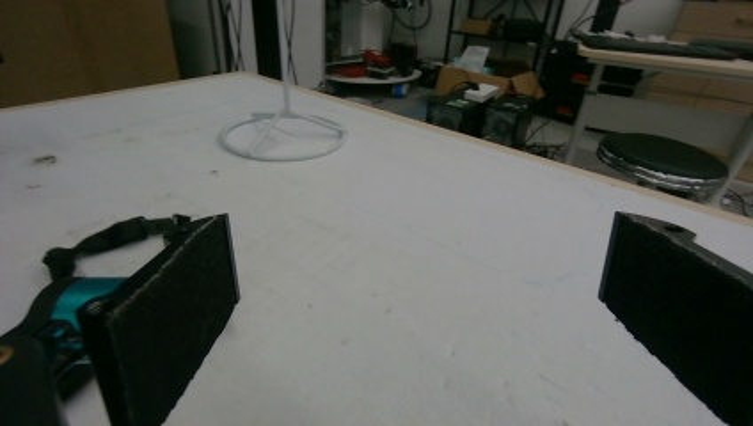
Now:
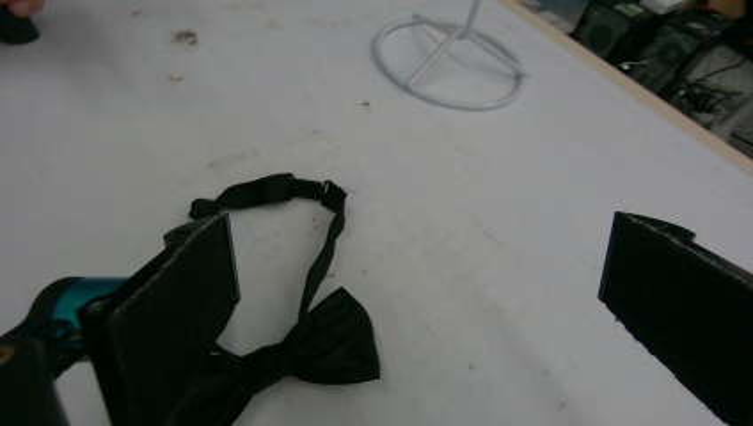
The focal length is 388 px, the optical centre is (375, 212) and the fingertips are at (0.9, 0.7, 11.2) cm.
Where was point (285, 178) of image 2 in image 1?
[137, 221]
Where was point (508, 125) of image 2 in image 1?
[335, 161]
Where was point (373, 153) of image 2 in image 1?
[221, 198]
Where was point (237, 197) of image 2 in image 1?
[93, 243]
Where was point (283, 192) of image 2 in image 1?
[136, 232]
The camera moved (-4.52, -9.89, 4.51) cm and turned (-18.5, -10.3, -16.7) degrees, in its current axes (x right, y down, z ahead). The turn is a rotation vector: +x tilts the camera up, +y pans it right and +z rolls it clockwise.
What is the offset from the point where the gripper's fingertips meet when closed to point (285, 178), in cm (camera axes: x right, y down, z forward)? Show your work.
Same point in image 1: (137, 221)
Lens distortion: small
Corrected for the turn = (137, 221) rotated by (18.5, 10.3, 16.7) degrees = (236, 39)
Disparity in y = 39 - 178 = -139 px
Pixels from centre = 39 - 212 = -173 px
Depth = (focal length · move down - pixels from centre · move ahead) / disparity = (388 · (-9.89) - (-173) · 4.51) / (-139) = (-3837.32 - (-780.23)) / (-139) = -3057.09 / (-139) = 22.0 cm
Right of the camera = (x - centre x) · depth / focal length = (285 - 375) · 22.0 / 388 = -5.1 cm
Down from the camera = (y - centre y) · depth / focal length = (178 - 212) · 22.0 / 388 = -1.9 cm
From the fingertips = (right, down, depth) - fingertips = (-5.1, -1.9, 22.0) - (0.9, 0.7, 11.2) = (-6.0, -2.6, 10.8) cm
Would the fingertips close on that exact spot? no
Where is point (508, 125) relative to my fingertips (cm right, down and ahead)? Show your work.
Same point in image 1: (335, 161)
Lens distortion: small
Corrected for the turn = (335, 161) rotated by (18.5, 10.3, 16.7) degrees = (442, 24)
Disparity in y = 24 - 125 = -101 px
Pixels from centre = 24 - 212 = -188 px
Depth = (focal length · move down - pixels from centre · move ahead) / disparity = (388 · (-9.89) - (-188) · 4.51) / (-101) = (-3837.32 - (-847.88)) / (-101) = -2989.44 / (-101) = 29.6 cm
Right of the camera = (x - centre x) · depth / focal length = (508 - 375) · 29.6 / 388 = 10.1 cm
Down from the camera = (y - centre y) · depth / focal length = (125 - 212) · 29.6 / 388 = -6.6 cm
From the fingertips = (right, down, depth) - fingertips = (10.1, -6.6, 29.6) - (0.9, 0.7, 11.2) = (9.2, -7.3, 18.4) cm
Would the fingertips close on that exact spot? no
